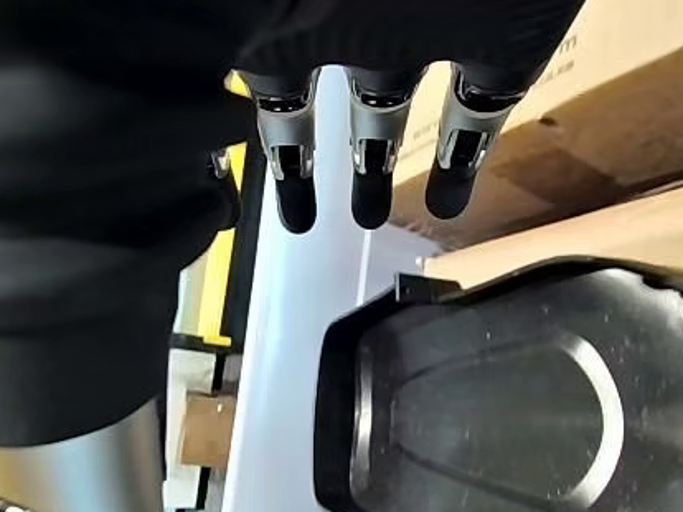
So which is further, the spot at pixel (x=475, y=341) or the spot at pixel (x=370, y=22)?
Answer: the spot at pixel (x=475, y=341)
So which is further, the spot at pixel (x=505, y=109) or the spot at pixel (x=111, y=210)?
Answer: the spot at pixel (x=505, y=109)
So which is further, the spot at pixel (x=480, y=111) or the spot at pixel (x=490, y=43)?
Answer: the spot at pixel (x=480, y=111)
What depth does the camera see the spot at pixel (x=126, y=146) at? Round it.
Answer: 0.05 m
